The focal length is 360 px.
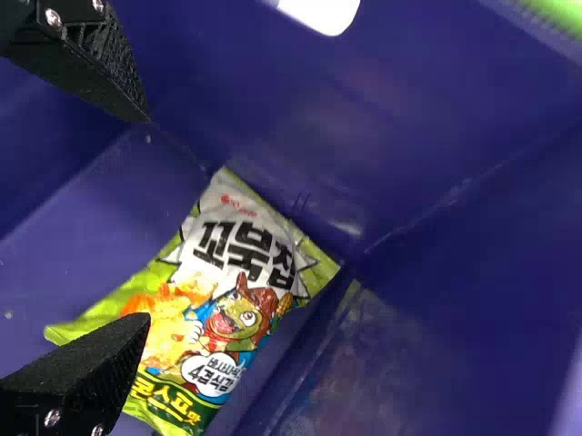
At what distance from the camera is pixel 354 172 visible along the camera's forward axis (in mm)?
278

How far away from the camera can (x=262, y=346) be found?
335 mm

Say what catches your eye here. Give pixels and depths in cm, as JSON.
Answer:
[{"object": "snack bag", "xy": [223, 309], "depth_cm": 32.2}]

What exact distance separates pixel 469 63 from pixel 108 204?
0.37 meters

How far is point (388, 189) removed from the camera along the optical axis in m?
0.27

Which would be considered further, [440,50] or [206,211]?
[206,211]

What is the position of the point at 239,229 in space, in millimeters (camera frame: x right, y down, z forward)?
(-55, 13, 359)

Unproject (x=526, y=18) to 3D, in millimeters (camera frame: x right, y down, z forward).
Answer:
(93, -80, 143)

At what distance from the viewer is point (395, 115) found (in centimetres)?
21.5

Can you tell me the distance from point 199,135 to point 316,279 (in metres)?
0.20

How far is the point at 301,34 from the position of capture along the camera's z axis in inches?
8.30

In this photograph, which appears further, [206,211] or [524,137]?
[206,211]

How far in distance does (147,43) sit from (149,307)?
0.23 metres

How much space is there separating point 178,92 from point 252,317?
22.3 cm

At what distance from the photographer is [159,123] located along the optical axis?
1.374 feet

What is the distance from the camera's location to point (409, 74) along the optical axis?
189mm

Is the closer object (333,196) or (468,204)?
(468,204)

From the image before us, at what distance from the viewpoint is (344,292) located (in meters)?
0.33
